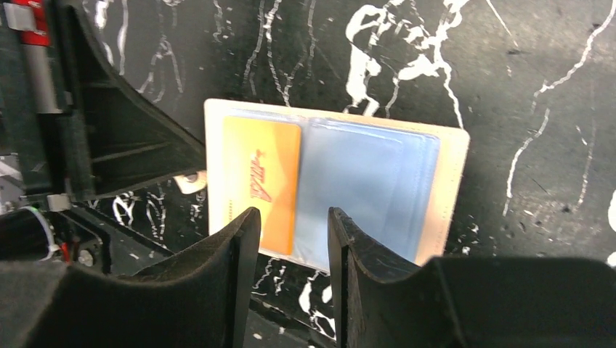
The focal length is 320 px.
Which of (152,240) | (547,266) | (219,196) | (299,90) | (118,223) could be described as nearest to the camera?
(547,266)

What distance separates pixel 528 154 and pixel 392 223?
7.4 cm

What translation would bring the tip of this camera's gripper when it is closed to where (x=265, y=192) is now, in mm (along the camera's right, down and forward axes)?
(-20, -8, 53)

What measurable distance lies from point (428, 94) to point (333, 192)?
0.243 ft

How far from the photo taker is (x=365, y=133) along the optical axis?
0.573 feet

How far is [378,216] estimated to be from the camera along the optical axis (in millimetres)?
180

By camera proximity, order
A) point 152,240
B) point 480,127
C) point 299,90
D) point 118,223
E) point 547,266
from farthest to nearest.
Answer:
point 118,223, point 152,240, point 299,90, point 480,127, point 547,266

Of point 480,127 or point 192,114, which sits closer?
point 480,127

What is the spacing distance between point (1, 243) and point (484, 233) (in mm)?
420

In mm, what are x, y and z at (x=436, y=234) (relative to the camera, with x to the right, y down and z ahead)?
(71, 32, 174)

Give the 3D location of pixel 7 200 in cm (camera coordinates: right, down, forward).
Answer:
(-35.3, 2.7, 36.6)

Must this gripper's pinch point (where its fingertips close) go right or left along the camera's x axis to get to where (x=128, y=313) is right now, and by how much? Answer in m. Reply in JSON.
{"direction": "left", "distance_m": 0.018}

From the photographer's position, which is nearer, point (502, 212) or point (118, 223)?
point (502, 212)

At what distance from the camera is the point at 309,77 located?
185 millimetres

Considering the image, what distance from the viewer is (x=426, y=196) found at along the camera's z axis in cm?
17.0

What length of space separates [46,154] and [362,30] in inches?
6.51

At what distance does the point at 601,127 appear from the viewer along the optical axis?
0.441 feet

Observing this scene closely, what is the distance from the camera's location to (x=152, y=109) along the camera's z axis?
0.596 ft

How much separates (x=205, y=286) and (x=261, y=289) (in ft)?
0.618

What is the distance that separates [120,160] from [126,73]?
0.108 m

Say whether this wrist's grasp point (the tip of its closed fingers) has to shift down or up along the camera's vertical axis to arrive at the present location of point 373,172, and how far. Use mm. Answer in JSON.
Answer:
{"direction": "up", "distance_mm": 20}

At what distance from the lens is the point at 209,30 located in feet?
0.680

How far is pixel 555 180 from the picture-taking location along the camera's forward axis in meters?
0.146

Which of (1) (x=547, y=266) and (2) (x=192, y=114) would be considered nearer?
(1) (x=547, y=266)

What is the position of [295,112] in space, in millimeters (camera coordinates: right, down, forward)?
(-8, -39, 189)

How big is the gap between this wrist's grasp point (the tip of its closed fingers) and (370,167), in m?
0.055

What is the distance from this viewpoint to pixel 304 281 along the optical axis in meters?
0.225
